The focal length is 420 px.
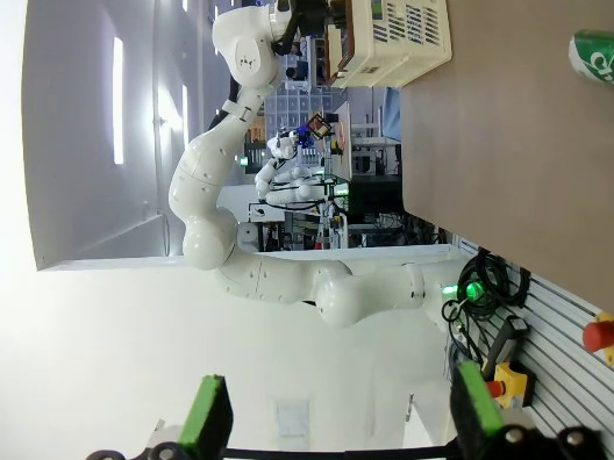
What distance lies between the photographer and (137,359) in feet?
6.50

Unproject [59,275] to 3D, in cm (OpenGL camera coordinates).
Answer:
(-124.2, -22.2, -187.2)

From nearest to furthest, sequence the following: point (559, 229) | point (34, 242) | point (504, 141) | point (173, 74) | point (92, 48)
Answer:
point (559, 229)
point (504, 141)
point (34, 242)
point (92, 48)
point (173, 74)

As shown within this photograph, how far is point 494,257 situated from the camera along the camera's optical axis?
2.785 feet

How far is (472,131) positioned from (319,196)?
2.32 metres

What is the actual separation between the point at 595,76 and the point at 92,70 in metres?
2.92

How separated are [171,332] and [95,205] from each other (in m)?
1.18

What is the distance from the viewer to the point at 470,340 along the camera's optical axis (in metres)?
0.90

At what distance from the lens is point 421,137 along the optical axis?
40.99 inches

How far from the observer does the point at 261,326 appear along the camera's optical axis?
200.8 centimetres

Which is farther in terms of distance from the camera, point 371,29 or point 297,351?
point 297,351

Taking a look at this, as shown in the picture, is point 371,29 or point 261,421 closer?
point 371,29

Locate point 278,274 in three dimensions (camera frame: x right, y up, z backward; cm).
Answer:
(-6.5, -10.2, -95.7)

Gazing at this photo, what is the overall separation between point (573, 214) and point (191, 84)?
4.99 m

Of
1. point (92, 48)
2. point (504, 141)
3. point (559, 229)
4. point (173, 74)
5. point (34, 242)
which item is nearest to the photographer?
point (559, 229)

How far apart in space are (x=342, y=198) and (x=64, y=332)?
2017 millimetres

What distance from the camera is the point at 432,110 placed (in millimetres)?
950

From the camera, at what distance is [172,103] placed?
4185mm

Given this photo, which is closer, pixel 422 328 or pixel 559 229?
pixel 559 229

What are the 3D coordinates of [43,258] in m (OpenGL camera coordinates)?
(-1.389, -0.139, -1.934)

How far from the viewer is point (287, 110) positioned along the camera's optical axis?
5.88m

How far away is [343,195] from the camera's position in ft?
9.71

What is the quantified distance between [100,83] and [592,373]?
121.69 inches
